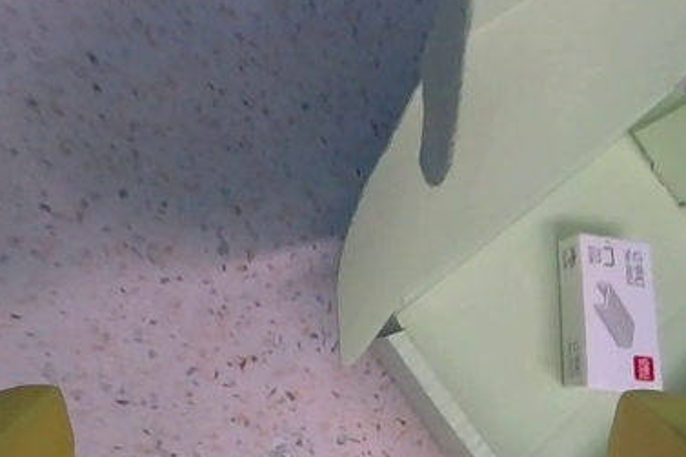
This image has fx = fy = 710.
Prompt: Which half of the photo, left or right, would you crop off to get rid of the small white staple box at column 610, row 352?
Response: Right.

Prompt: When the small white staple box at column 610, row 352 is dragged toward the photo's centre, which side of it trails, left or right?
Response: Right.

